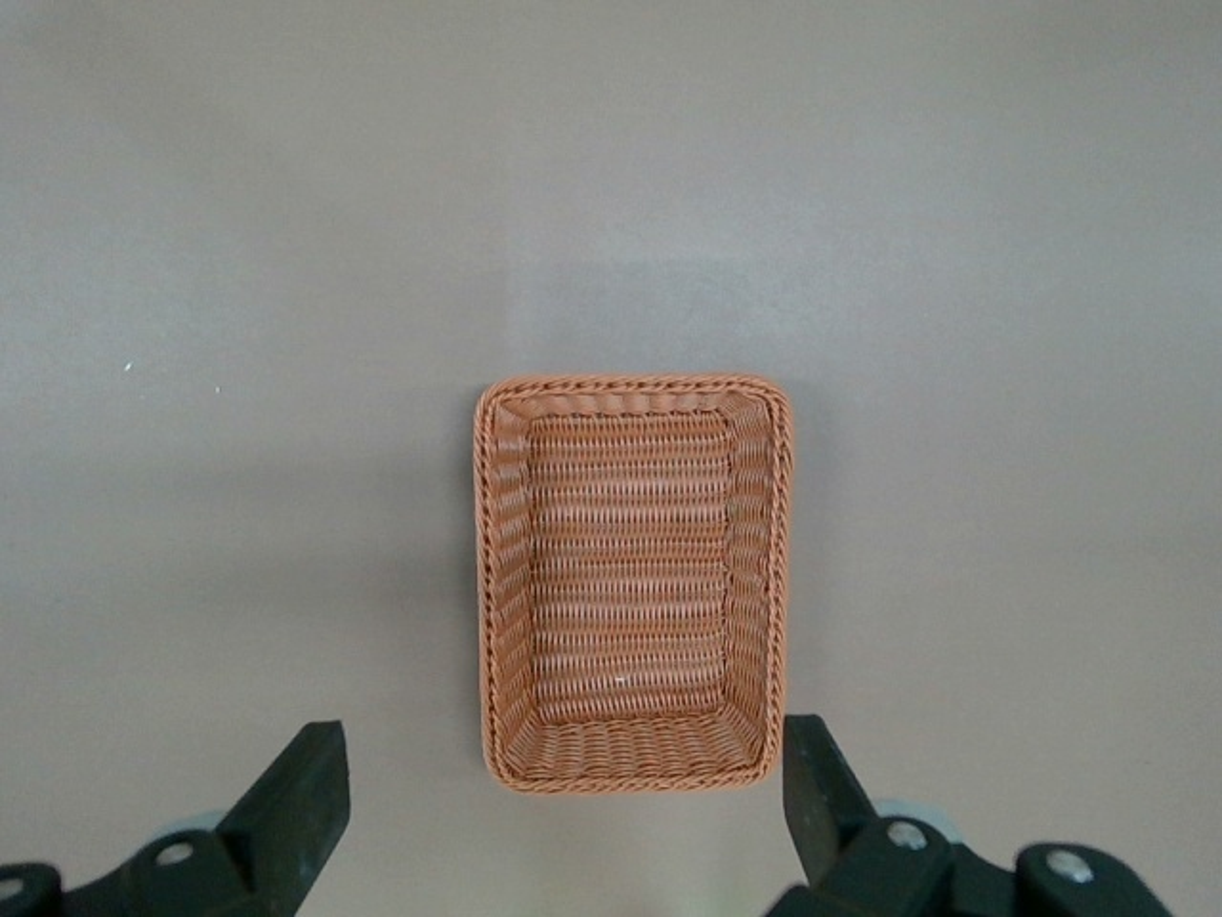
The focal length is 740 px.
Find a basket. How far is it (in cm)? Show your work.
Position in the image: (634, 491)
Edges: (633, 377), (633, 789)
Apparent span = 789 - 377 = 412 px
Real span: about 33.6 cm
Distance from the camera = focal length * real span / apparent span = 740 * 33.6 / 412 = 60.3 cm
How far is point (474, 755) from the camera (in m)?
0.66
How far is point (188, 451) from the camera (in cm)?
61.3
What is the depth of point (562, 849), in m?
0.67
